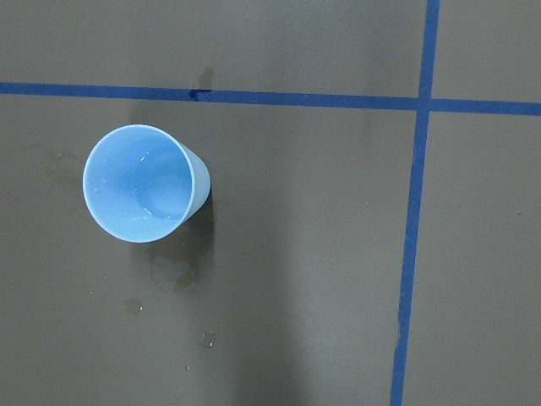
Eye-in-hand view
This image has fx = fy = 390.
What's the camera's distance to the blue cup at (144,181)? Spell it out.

Thirteen inches.

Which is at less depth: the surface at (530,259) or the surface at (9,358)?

The surface at (530,259).

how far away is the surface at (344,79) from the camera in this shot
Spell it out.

Thirteen inches.

